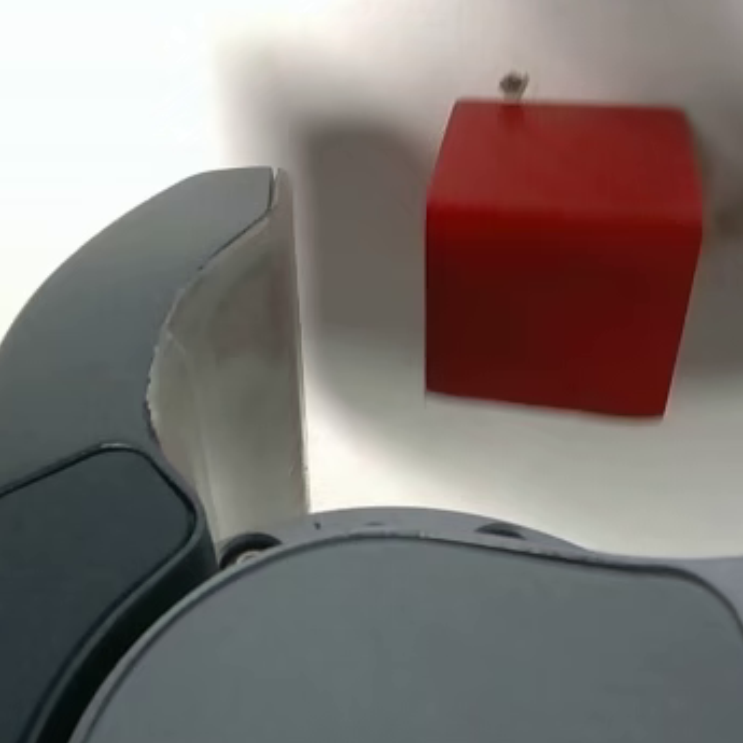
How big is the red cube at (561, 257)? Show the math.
Physical size ~ 5.4 cm
Edge pixels: (556, 405), (568, 104)
Apparent size = sqrt((568 - 556)**2 + (405 - 104)**2) = 301 px
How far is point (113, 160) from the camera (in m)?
0.193
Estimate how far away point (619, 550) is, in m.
0.222
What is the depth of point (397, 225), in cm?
18.1
